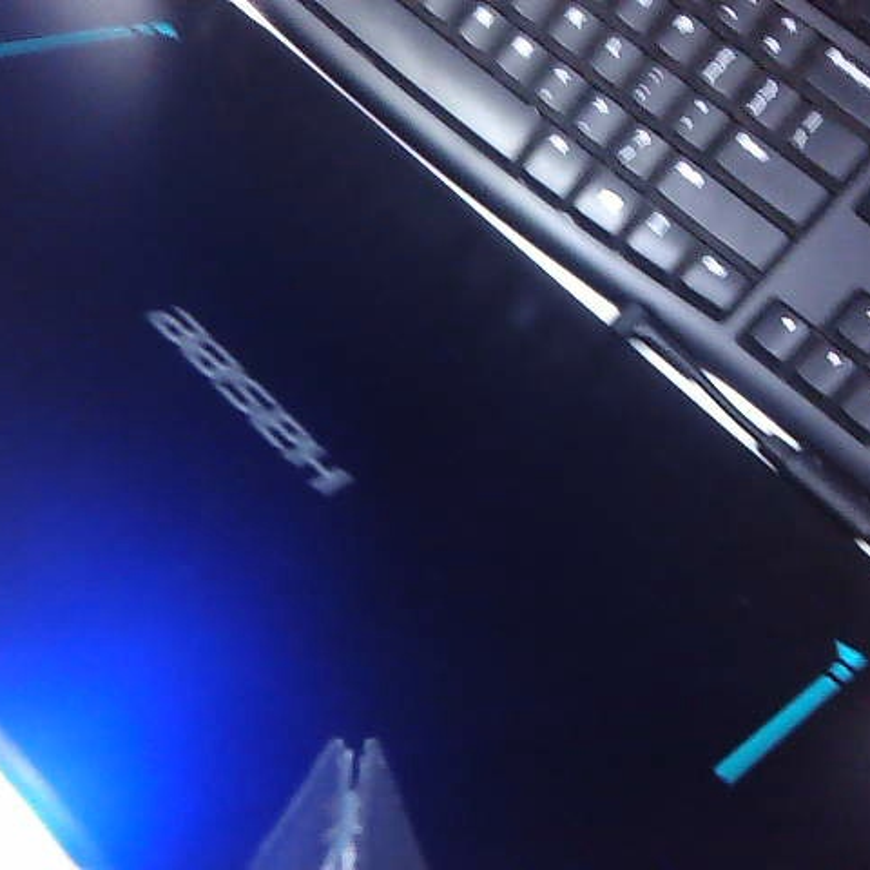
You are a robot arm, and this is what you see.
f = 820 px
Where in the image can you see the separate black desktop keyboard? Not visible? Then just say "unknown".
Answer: (709, 164)
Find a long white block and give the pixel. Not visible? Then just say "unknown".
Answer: unknown
